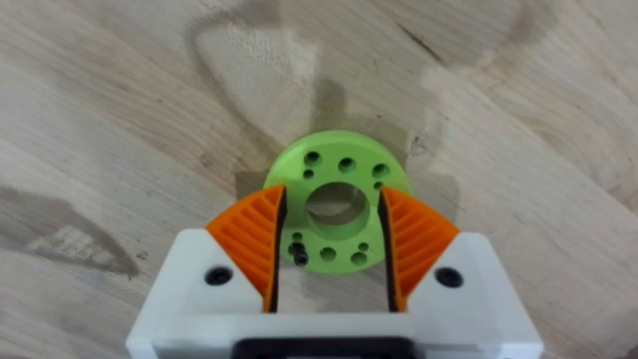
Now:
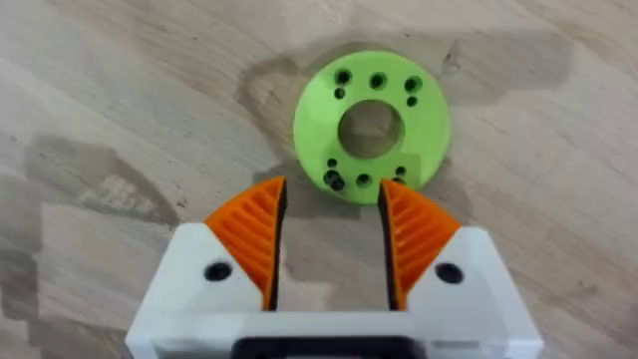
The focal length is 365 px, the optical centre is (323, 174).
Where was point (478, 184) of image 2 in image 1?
hidden
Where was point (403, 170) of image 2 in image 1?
[365, 245]
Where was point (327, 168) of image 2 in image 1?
[292, 240]
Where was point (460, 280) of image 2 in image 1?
on the gripper
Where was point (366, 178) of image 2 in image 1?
[330, 250]
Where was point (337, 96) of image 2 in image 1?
[305, 176]
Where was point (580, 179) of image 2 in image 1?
[525, 253]
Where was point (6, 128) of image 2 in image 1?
out of view
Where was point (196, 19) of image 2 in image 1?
[161, 81]
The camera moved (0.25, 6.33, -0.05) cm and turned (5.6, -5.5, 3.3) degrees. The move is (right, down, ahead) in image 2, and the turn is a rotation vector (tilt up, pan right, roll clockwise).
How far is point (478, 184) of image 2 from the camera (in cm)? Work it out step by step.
In image 1: hidden, so can't triangulate
Depth by eye ≈ 22.7 cm
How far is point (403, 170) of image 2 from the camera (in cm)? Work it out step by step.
In image 1: (365, 245)
Lens distortion: small
Without the rotation = (365, 245) rotated by (-5.6, 5.5, -3.3) degrees = (408, 281)
Parallax in y = 281 - 170 = 111 px
Pixels from centre = 281 - 174 = 107 px
Depth = (focal length * move down - pixels from centre * move ahead) / parallax = (365 * 6.33 - 107 * (-0.05)) / 111 = (2310.45 - (-5.35)) / 111 = 2315.8 / 111 = 20.9 cm
